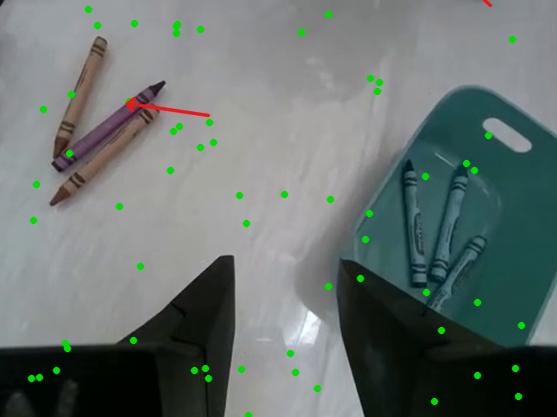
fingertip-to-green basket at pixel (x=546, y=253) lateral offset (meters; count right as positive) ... 0.163
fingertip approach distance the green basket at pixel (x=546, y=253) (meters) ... 0.104
